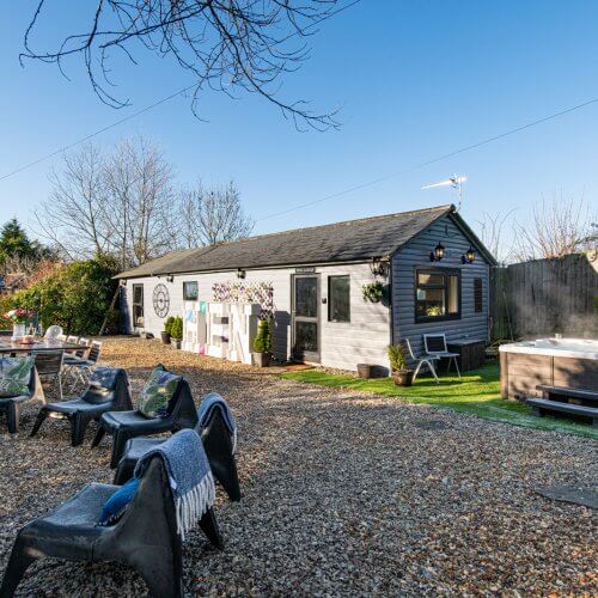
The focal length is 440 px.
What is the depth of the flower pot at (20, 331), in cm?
832.8
